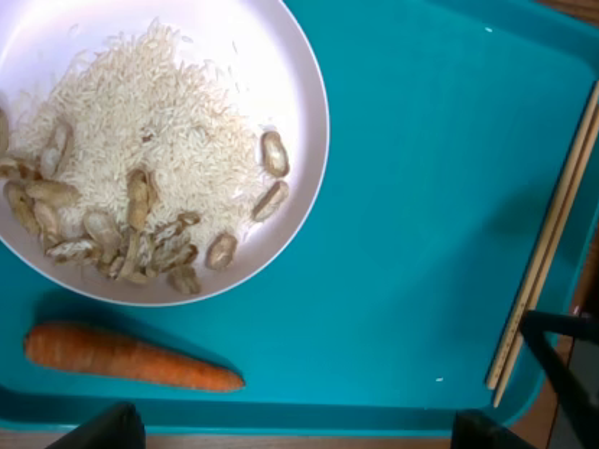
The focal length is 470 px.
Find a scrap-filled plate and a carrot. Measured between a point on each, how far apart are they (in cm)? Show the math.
Scrap-filled plate: at (163, 80), depth: about 24.4 cm
Carrot: at (68, 347), depth: about 24.7 cm
Offset in the image plane: about 14.9 cm
Depth offset = 24.7 - 24.4 = 0.3 cm
Straight-line distance = sqrt(offset in the image plane^2 + depth offset^2) = sqrt(14.9^2 + 0.3^2) = 14.9 cm
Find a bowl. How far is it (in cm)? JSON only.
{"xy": [19, 41], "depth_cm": 22.2}
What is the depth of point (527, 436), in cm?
40.5
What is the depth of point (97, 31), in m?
0.231
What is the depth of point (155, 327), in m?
0.286
